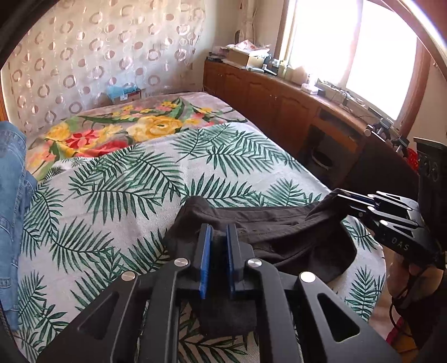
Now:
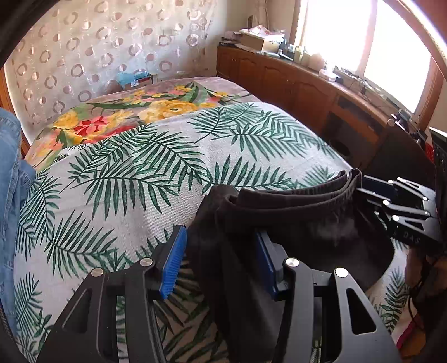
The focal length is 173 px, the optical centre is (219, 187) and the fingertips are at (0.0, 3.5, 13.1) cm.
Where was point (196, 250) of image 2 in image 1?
[174, 246]
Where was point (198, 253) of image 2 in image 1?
[175, 248]
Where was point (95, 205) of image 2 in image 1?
[95, 213]
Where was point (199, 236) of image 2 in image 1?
[176, 237]
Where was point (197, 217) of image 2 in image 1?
[175, 222]
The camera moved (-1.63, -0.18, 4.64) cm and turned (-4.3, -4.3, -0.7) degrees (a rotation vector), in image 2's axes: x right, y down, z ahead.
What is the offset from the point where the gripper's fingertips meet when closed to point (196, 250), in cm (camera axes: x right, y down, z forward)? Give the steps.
Match in image 1: (174, 246)
Lens distortion: small
Corrected for the turn = (174, 246) rotated by (4.3, 4.3, 0.7) degrees = (188, 231)
Shift in y = 231 - 250 = -19 px
Pixels from centre = 231 - 187 = 44 px
Depth = (focal length · move down - pixels from centre · move ahead) / shift = (173 · (-0.18) - 44 · 4.64) / (-19) = (-31.14 - 204.16) / (-19) = -235.3 / (-19) = 12.4 cm
Right of the camera ≈ -1.7 cm
Down from the camera ≈ 4.7 cm
From the fingertips = (right, down, depth) - fingertips = (-1.7, 4.7, 12.4) - (0.0, 3.5, 13.1) = (-1.7, 1.2, -0.7) cm
Between the fingers? maybe
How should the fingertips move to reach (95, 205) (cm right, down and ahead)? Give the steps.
Match in image 1: (95, 213)
Lens distortion: too large to triangulate
Estimated depth ≈ 15.5 cm
Right of the camera ≈ -13.7 cm
Down from the camera ≈ 2.0 cm
From the fingertips = (right, down, depth) - fingertips = (-13.7, 2.0, 15.5) - (0.0, 3.5, 13.1) = (-13.7, -1.5, 2.4) cm
Between the fingers? no
